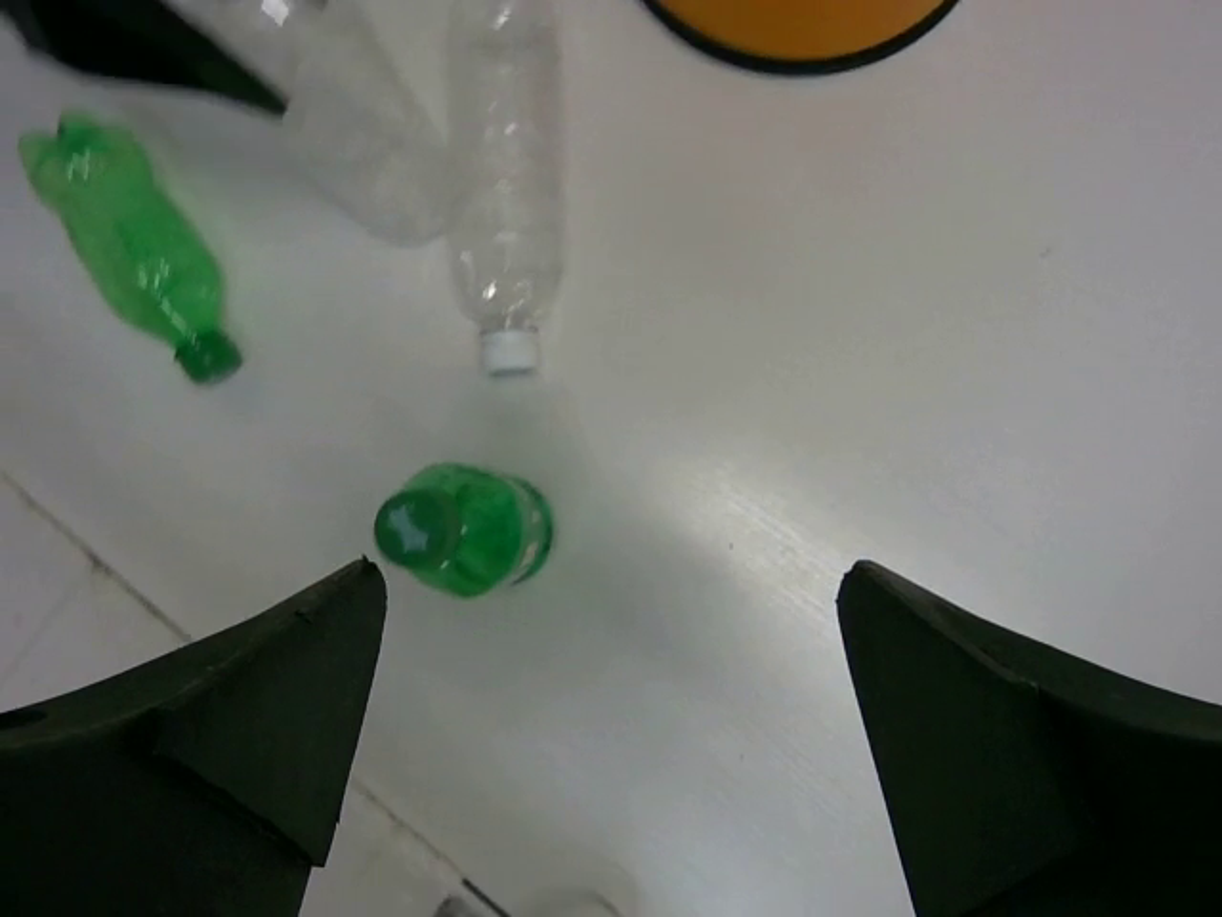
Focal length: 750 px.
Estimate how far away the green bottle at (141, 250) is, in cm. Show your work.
Actual size: about 16.3 cm
Opposite edges: (60, 125), (223, 377)
Apparent size = sqrt((223 - 60)^2 + (377 - 125)^2) = 300 px
Depth = focal length * actual size / apparent size = 750 * 16.3 / 300 = 40.8 cm
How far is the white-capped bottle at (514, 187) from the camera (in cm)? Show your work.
Actual size: about 6.5 cm
Opposite edges: (455, 187), (562, 187)
Apparent size = 562 - 455 = 107 px
Depth = focal length * actual size / apparent size = 750 * 6.5 / 107 = 45.6 cm
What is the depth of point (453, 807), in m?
0.420
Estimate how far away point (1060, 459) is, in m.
0.412
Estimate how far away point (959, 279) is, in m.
0.424
